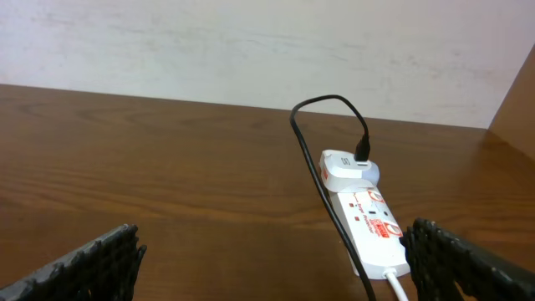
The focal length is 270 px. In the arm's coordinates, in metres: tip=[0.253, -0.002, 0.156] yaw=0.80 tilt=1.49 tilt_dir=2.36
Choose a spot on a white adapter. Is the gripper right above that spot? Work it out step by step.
White adapter: pixel (349, 176)
Going straight down, the gripper lands: below the image
Error right in the image ≈ 0.116 m
Error up in the image ≈ 0.216 m
Image right, in the arm's axes = (cos(yaw), sin(yaw)) = (cos(0.80), sin(0.80)) = (0.697, 0.717)
Image up, in the arm's axes = (-sin(yaw), cos(yaw)) = (-0.717, 0.697)
Move = error right · image right + error up · image up = 0.116 · (0.697, 0.717) + 0.216 · (-0.717, 0.697) = (-0.074, 0.234) m
Target = tip + move = (0.253, -0.002) + (-0.074, 0.234) = (0.179, 0.232) m
Length of the move = √((-0.074)² + 0.234²) = 0.245 m
Lined up (within 0.02 m)? 0.245 ≥ 0.02, so no
